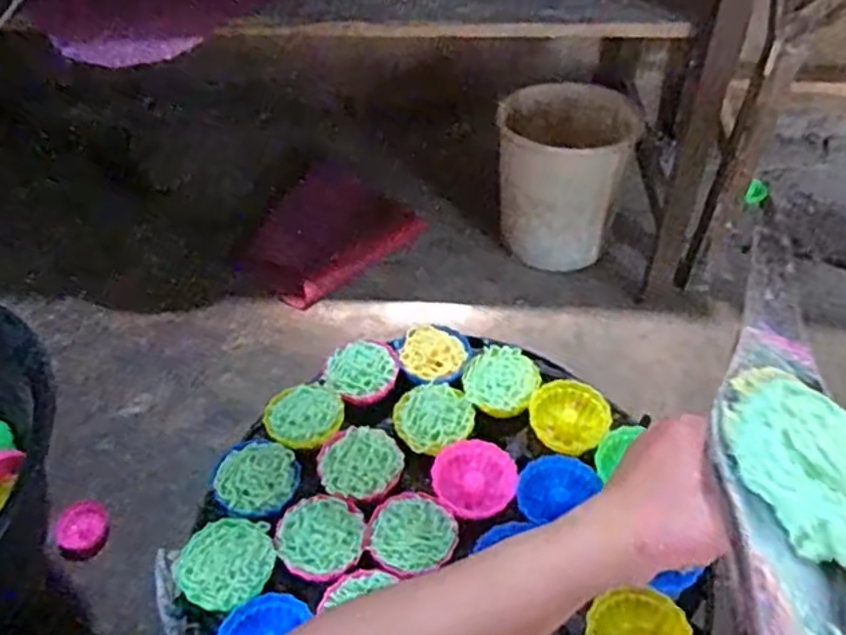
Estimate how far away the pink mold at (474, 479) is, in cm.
55.9
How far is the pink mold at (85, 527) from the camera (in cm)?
95.6
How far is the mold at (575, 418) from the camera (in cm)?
59.6
